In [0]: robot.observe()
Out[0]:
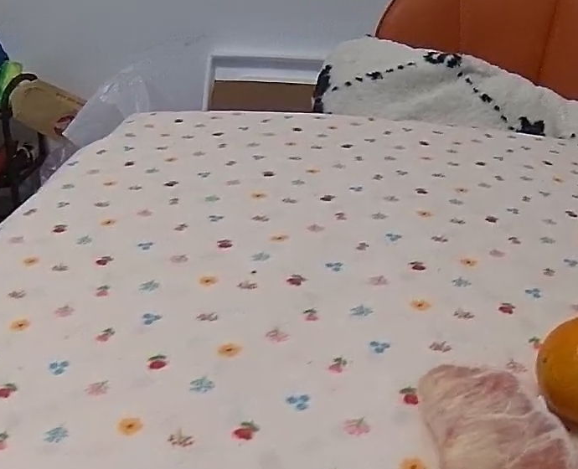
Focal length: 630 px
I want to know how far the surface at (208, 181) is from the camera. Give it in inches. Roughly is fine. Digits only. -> 14
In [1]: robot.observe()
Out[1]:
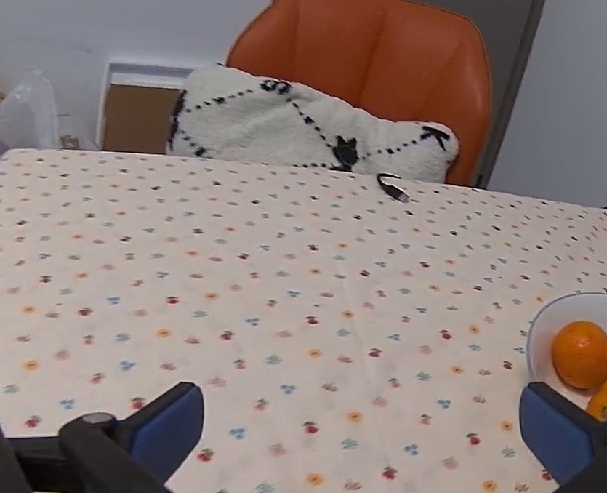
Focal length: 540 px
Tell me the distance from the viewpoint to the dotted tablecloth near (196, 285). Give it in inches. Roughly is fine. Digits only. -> 14
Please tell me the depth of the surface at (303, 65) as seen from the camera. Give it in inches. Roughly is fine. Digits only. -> 37
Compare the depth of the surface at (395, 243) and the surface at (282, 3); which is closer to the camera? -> surface at (395, 243)
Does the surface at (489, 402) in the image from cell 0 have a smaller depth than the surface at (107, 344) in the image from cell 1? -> Yes.
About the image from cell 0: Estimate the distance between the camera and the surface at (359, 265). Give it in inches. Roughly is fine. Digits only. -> 11
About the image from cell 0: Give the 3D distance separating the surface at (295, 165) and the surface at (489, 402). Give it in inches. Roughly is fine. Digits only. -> 9
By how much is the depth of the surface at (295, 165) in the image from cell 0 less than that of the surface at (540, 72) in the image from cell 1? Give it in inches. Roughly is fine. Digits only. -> 48
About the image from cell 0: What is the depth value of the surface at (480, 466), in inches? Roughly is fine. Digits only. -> 6
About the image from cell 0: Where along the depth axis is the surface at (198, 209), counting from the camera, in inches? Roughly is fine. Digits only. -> 13
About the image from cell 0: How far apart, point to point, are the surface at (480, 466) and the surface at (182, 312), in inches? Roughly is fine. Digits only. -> 5
